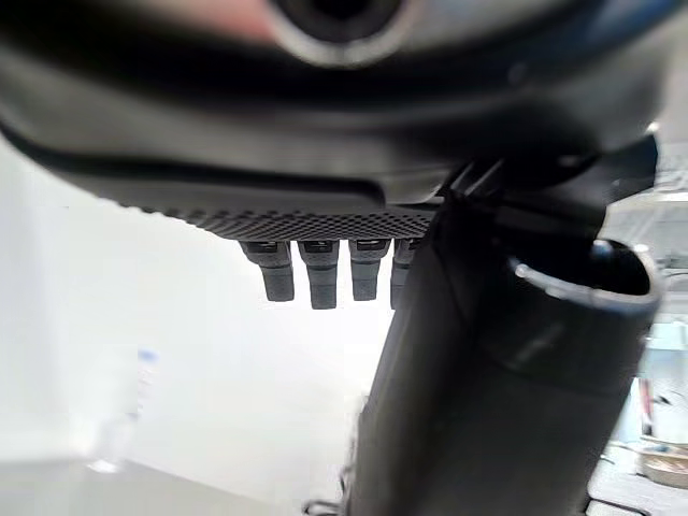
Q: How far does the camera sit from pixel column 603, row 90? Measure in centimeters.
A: 4.4
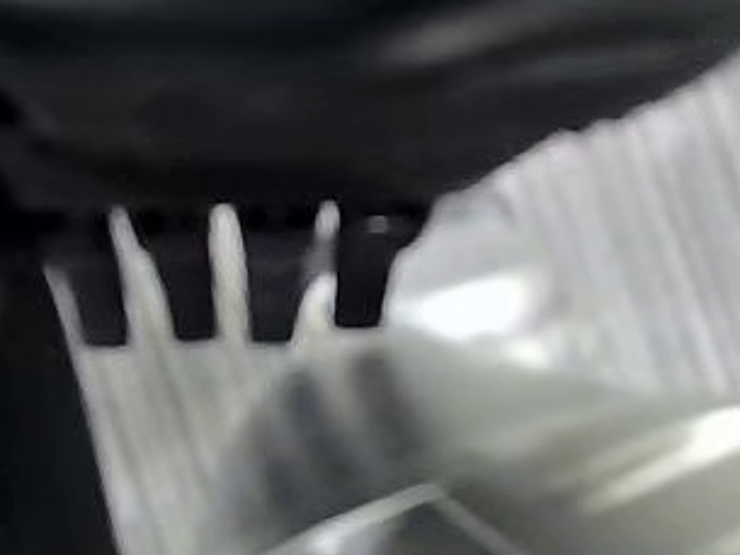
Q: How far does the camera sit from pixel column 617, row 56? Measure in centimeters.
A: 5.9
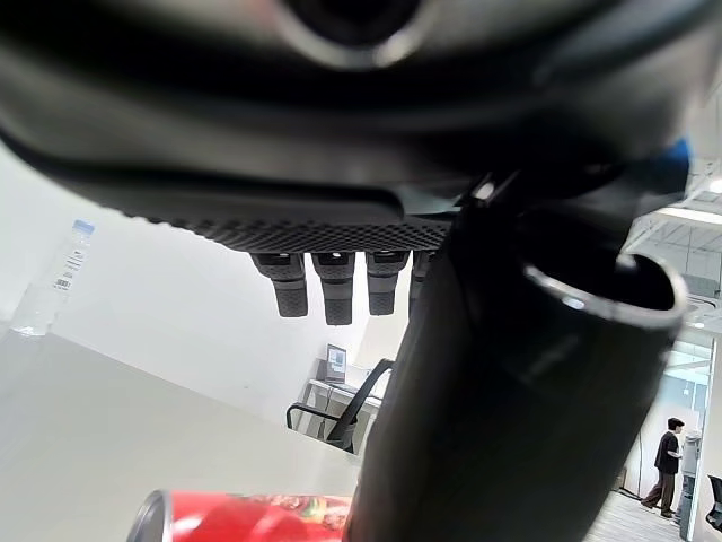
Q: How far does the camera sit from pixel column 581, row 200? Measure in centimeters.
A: 5.1
